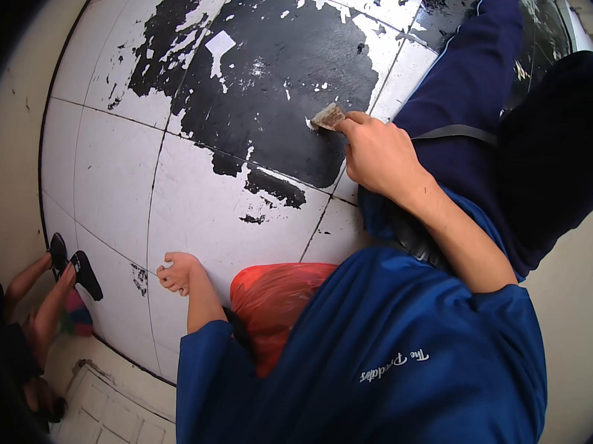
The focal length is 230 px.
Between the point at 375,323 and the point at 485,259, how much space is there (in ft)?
0.567

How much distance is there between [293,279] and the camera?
0.430 metres

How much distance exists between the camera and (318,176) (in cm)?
44.7

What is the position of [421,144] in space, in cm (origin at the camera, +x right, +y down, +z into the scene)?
(18.7, -11.8, 29.1)

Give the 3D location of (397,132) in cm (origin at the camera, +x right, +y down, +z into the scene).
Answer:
(11.4, -10.4, 22.8)

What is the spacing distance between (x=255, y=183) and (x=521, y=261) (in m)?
0.522

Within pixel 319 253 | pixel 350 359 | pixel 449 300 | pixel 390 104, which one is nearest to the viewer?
pixel 350 359

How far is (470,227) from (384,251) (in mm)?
118

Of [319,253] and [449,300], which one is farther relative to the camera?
[319,253]

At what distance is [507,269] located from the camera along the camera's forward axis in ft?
0.677

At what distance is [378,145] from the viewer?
225 millimetres

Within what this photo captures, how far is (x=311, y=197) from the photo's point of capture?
466mm

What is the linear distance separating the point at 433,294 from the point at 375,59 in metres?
0.433

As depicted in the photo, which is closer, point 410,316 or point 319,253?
point 410,316

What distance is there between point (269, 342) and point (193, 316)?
0.463ft

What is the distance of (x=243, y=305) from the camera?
43.3 centimetres

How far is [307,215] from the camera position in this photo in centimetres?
48.0

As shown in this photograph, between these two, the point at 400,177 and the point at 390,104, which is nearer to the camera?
the point at 400,177

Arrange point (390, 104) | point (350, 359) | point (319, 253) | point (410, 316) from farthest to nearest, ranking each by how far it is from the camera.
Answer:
point (319, 253) → point (390, 104) → point (410, 316) → point (350, 359)

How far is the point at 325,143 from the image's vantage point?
421mm

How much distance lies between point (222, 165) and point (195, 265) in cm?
24.4

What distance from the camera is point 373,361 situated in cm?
15.8

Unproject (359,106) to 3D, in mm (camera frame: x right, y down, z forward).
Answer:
(119, -227, 390)
